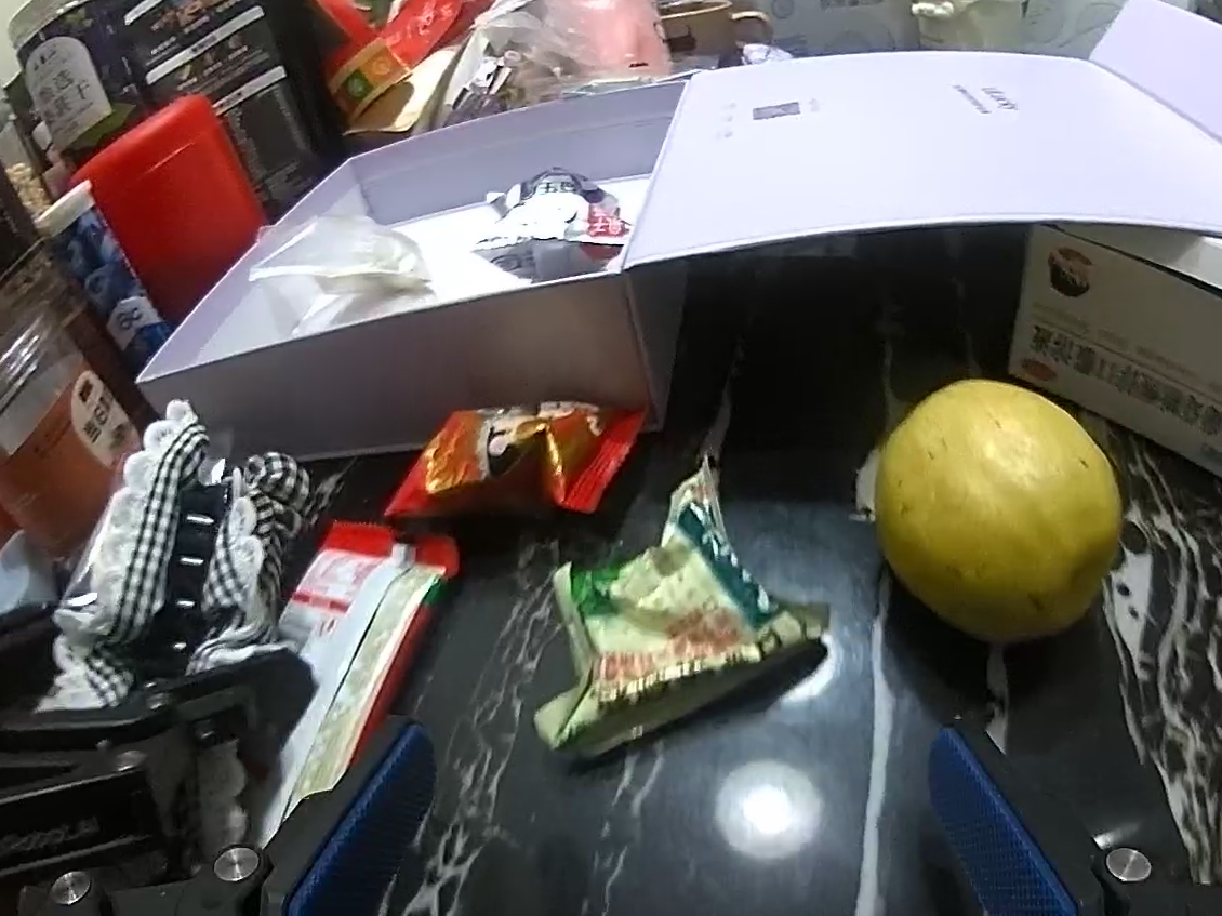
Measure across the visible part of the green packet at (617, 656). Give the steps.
Physical size ≈ 5.6 cm
Endpoints: (535, 718), (741, 565)
Apparent size = √((741 - 535)² + (718 - 565)²) = 257 px
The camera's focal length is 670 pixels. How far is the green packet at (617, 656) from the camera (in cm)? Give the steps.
Distance = focal length · physical size / apparent size = 670 · 5.6 / 257 = 14.6 cm
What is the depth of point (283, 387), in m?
0.20
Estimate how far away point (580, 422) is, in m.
0.18
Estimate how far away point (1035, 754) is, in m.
0.13
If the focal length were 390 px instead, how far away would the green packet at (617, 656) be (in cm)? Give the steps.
Distance = focal length · physical size / apparent size = 390 · 5.6 / 257 = 8.5 cm
